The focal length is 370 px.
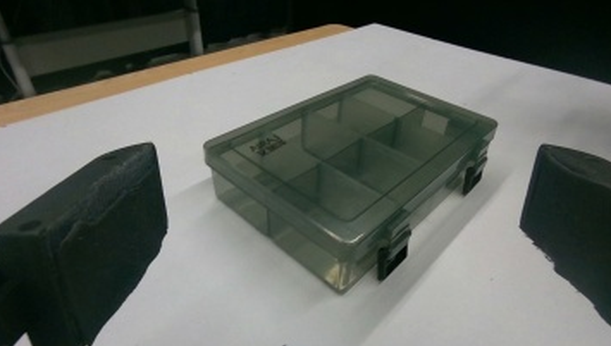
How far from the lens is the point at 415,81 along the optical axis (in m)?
0.492

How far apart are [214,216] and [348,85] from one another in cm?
18.3

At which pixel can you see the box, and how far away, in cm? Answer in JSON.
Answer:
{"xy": [353, 159], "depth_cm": 28.3}

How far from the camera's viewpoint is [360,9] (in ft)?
4.273

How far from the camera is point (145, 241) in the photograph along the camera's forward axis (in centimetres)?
8.0

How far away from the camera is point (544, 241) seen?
8.1 cm

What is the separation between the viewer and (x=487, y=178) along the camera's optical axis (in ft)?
1.046

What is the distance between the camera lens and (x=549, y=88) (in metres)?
0.489

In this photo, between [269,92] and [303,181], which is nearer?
[303,181]

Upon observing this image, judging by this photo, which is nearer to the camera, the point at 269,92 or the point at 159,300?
the point at 159,300

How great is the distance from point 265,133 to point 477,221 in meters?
0.172

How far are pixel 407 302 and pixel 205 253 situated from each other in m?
0.128

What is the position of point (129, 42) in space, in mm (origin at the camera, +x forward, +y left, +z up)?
(1681, 782, 584)

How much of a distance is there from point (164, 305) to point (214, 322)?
31 millimetres

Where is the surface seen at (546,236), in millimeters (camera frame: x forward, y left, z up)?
(80, -53, -14)

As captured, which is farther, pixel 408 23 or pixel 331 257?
pixel 408 23

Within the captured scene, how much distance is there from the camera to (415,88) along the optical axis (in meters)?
0.474

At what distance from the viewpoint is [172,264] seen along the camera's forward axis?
0.234 m
